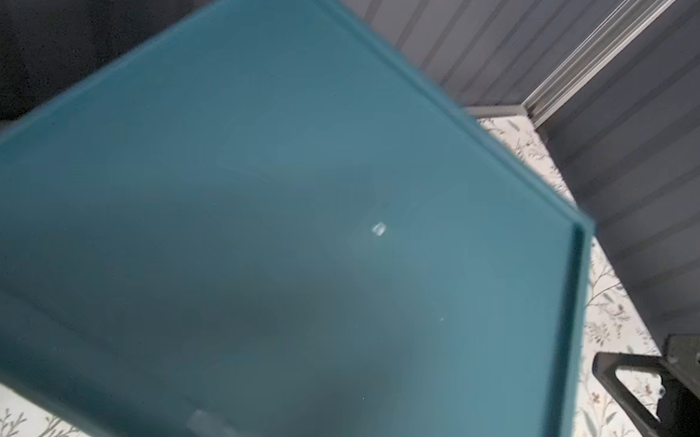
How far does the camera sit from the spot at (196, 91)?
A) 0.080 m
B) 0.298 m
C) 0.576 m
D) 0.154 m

D

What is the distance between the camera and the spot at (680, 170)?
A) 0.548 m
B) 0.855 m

A

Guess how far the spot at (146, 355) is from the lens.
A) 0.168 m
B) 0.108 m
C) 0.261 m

B

